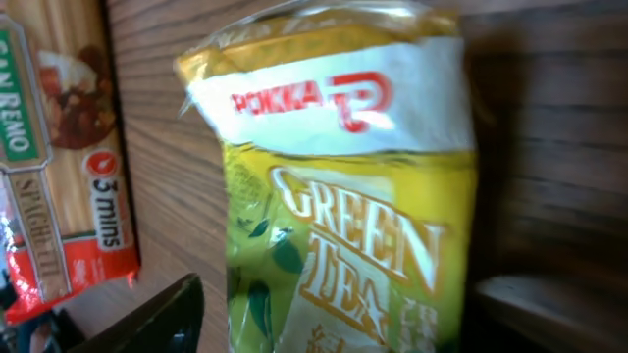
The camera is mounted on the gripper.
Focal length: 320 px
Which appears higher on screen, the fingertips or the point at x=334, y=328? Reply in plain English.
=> In the image, the fingertips appear higher than the point at x=334, y=328.
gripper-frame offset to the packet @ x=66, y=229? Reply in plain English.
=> It's 6.1 in left, 1.7 in down and 3.7 in forward.
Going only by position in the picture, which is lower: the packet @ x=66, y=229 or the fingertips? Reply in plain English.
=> In the picture, the fingertips appear lower than the packet @ x=66, y=229.
